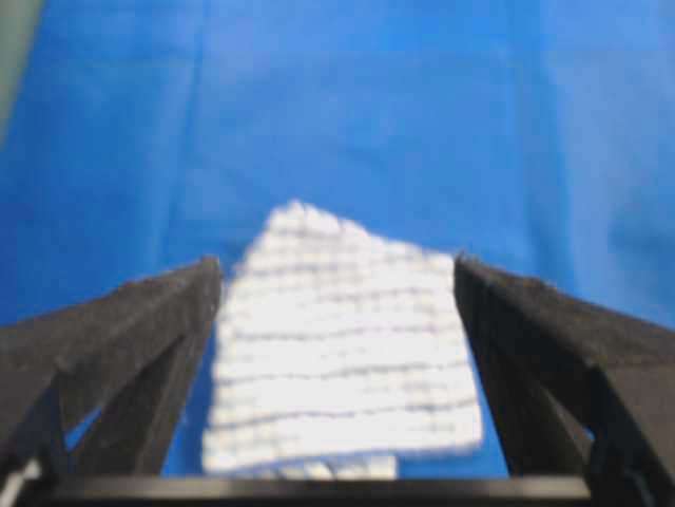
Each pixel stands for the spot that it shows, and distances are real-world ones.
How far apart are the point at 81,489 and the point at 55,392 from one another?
17 millimetres

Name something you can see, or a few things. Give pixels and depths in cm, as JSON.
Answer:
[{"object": "towel", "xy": [343, 354], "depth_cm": 44.3}]

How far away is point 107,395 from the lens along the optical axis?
0.105 m

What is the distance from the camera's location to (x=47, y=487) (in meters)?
0.088

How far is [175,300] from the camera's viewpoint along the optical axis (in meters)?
0.134

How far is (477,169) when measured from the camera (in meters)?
0.519

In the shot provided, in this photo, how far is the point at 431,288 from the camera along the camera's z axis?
46.0 cm

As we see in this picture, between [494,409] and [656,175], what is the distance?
0.441m

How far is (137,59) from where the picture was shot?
0.595 meters

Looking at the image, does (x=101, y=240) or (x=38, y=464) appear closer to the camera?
(x=38, y=464)

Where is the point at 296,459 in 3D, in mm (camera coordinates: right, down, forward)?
(-18, 129, 408)

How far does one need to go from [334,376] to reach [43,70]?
389 mm

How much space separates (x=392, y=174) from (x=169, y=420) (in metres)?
0.406

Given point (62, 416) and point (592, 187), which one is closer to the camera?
point (62, 416)

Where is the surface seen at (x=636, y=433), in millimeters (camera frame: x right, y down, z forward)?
(41, 24, 87)

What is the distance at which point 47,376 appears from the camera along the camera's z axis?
9.2cm

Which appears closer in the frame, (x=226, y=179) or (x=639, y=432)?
(x=639, y=432)

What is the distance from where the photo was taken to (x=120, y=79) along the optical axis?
0.586 meters
